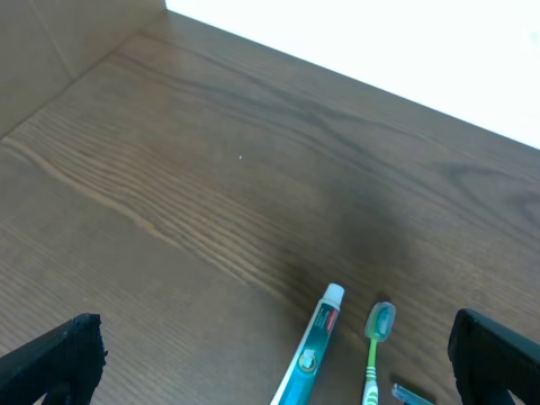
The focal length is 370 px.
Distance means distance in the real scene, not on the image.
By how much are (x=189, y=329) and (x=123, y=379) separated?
0.071 metres

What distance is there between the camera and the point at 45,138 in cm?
47.1

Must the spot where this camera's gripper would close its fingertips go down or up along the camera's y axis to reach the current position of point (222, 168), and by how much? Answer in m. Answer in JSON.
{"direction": "up", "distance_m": 0.076}

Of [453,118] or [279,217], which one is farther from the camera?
[453,118]

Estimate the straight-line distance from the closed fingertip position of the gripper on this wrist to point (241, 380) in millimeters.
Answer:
266

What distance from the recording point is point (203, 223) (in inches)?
16.18

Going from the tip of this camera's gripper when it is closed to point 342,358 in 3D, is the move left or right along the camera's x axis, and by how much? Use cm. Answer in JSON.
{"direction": "right", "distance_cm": 6.9}

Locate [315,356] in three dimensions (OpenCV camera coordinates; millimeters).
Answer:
(41, 137, 324)

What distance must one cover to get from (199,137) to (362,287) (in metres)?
0.274

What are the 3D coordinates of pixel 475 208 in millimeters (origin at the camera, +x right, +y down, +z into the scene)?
(243, 7, 430)

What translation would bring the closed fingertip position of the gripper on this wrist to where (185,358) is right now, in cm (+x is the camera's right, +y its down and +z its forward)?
(-7.7, 11.0, 24.1)

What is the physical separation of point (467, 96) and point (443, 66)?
0.052 metres

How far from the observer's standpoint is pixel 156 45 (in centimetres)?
57.5

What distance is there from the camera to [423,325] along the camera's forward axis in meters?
0.357

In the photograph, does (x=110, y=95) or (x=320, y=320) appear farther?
(x=110, y=95)

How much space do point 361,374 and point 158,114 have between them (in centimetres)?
40.1

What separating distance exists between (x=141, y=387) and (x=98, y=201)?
0.692ft

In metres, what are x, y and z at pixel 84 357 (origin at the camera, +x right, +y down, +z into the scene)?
(-0.044, 0.037, 0.086)

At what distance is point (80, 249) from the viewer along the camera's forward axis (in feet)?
1.284

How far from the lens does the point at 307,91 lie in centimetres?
52.7

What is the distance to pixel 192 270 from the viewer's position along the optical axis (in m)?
0.381

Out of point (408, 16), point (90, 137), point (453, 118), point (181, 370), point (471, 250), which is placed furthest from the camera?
point (453, 118)

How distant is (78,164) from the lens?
450 millimetres

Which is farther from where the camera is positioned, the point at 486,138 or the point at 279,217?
the point at 486,138

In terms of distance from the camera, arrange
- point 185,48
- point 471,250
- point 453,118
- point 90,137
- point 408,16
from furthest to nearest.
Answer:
point 185,48, point 453,118, point 90,137, point 408,16, point 471,250

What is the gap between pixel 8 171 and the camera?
0.444 m

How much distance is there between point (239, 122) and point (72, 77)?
25.6cm
